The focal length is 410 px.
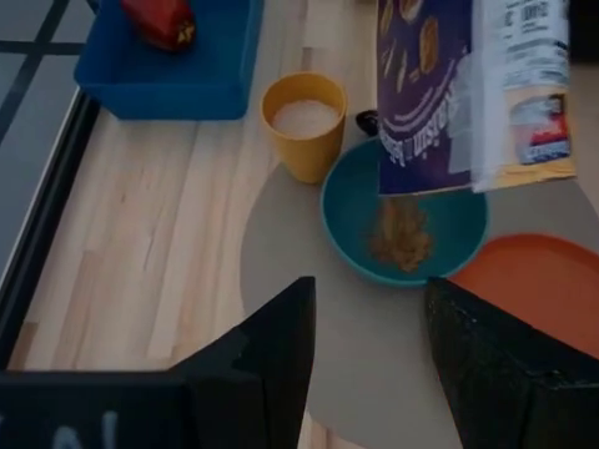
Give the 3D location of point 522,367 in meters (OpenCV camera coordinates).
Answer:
(0.034, 0.022, 0.058)

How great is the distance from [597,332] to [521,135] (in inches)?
11.87

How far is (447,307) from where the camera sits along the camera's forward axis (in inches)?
3.39

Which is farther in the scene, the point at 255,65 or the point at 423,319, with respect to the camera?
the point at 255,65

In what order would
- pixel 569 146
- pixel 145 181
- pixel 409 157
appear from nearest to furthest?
pixel 569 146 → pixel 409 157 → pixel 145 181

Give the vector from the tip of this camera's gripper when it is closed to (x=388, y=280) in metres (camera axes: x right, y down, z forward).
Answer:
(0.053, 0.026, 0.223)

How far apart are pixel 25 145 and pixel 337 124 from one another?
1.676 meters

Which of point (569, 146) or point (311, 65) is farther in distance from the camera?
point (311, 65)

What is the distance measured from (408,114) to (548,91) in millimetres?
101

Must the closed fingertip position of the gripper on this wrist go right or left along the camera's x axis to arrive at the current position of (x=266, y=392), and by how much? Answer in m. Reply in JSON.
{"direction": "left", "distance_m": 0.026}

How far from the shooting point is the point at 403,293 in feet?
1.279

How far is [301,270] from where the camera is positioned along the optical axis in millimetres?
413

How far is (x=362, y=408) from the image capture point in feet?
1.156

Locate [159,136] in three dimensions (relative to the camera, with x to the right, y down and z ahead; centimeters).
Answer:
(-16.6, -10.5, 50.2)

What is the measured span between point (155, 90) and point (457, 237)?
1.158ft

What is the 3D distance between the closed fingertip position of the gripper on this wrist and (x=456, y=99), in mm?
116

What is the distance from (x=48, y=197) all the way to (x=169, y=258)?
15.4 cm

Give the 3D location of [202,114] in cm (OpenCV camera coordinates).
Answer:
(-11.3, -13.1, 49.4)

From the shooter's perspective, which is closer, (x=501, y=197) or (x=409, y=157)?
(x=409, y=157)

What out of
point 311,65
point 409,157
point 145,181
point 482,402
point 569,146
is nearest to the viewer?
point 482,402

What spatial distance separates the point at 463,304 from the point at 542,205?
1.319 ft

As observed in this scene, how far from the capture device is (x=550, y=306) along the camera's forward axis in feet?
1.172

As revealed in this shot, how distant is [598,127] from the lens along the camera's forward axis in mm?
446

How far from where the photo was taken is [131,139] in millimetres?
504

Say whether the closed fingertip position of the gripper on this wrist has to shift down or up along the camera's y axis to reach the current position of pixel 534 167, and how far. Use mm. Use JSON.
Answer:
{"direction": "up", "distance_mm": 41}

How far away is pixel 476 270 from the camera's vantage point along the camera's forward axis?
37.5 centimetres

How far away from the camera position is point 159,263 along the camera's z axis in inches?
17.03
